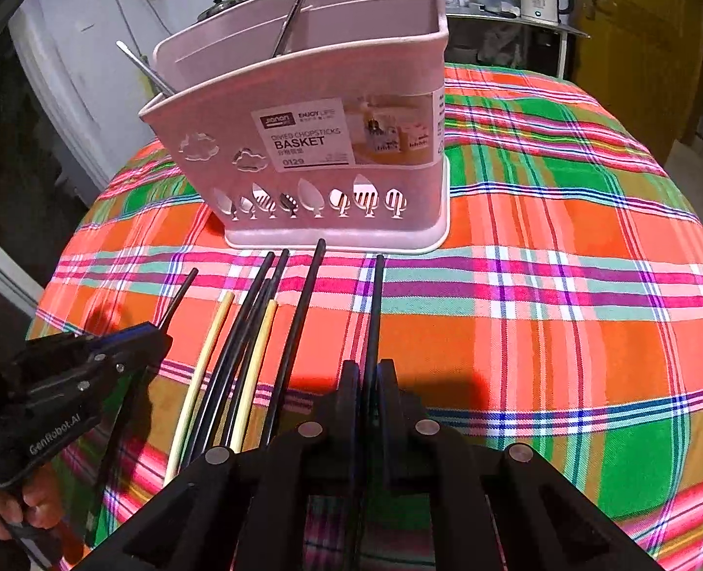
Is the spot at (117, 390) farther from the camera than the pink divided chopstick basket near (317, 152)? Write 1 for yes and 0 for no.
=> 1
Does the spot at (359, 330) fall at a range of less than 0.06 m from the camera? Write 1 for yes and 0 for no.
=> 0
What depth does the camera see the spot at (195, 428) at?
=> 0.123 m
